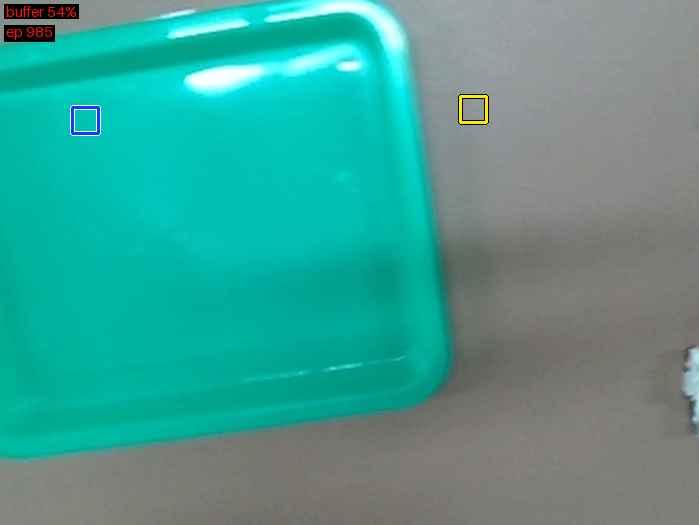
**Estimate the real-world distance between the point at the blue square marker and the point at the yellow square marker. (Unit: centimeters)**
About 25.2 centimeters

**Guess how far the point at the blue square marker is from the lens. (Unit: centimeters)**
About 48.4 centimeters

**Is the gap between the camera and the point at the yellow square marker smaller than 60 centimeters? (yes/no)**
Yes

